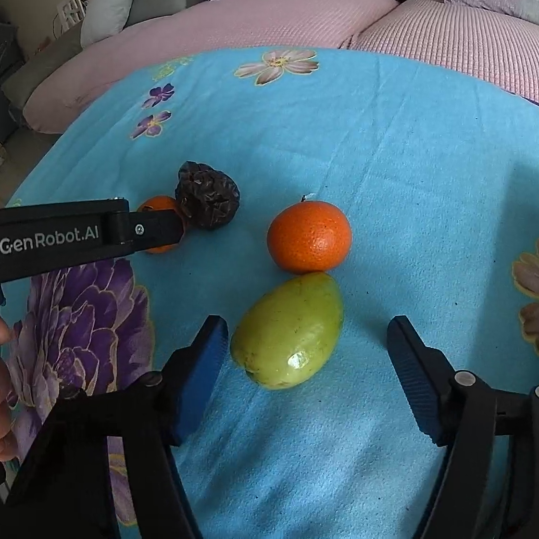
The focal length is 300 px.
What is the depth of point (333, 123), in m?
0.20
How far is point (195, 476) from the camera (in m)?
0.10
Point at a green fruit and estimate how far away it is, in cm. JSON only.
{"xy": [286, 335], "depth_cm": 10.0}
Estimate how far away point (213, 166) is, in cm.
19.6
